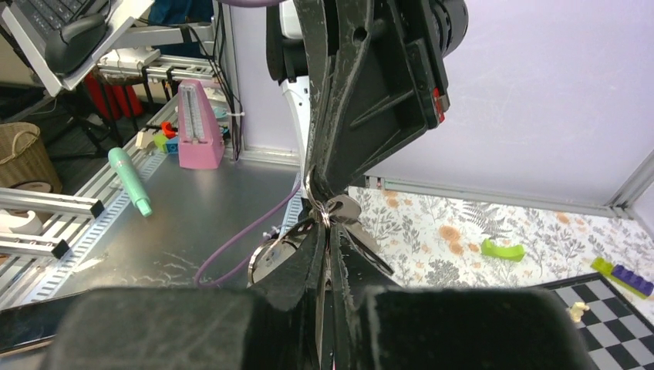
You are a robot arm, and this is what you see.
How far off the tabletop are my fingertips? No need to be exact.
Roughly 416 millimeters
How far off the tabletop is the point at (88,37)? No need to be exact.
Roughly 353 millimeters
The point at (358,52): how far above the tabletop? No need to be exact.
Roughly 471 millimeters
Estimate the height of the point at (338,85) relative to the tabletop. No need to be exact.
Roughly 457 millimeters
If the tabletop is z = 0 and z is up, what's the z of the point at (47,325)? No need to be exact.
Roughly 17 millimeters
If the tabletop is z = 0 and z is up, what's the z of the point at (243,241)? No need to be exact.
Roughly 0 millimeters
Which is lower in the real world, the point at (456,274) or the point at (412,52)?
The point at (456,274)
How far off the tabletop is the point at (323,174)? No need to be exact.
Roughly 430 millimeters
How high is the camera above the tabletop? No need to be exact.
Roughly 530 millimeters
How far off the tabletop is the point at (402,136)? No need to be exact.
Roughly 427 millimeters
